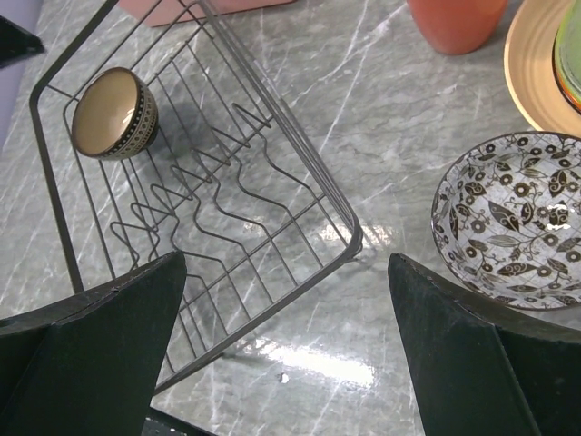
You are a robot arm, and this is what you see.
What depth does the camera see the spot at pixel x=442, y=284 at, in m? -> 0.105 metres.
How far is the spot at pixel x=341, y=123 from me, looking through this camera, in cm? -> 36.7 centimetres.
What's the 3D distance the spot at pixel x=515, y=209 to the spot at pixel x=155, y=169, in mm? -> 416 millimetres.
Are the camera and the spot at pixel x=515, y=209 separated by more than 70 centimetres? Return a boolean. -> False
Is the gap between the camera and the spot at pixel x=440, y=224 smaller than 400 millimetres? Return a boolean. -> True
